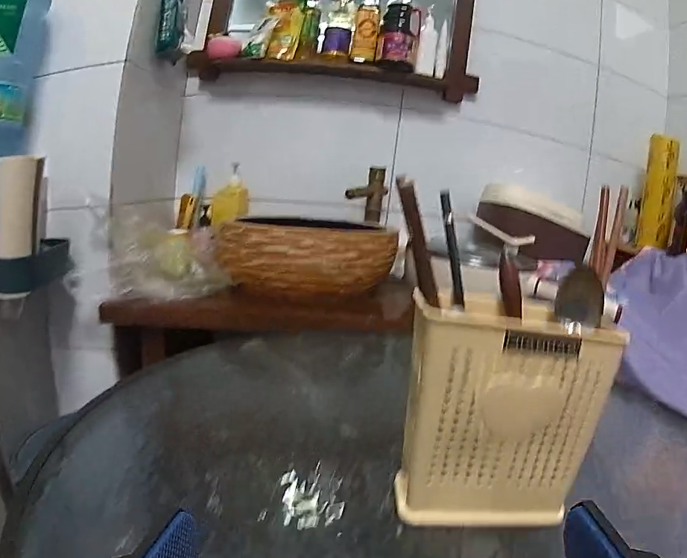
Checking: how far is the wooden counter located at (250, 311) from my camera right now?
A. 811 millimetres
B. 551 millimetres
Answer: A
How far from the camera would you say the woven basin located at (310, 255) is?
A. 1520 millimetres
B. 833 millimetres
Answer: B
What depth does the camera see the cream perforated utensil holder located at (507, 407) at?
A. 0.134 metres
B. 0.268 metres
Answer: B
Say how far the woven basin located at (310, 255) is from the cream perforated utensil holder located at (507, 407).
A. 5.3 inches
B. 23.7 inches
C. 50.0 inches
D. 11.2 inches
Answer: B
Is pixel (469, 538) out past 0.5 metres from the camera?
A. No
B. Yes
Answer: A
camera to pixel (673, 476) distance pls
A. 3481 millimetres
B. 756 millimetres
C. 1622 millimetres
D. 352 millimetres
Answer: D
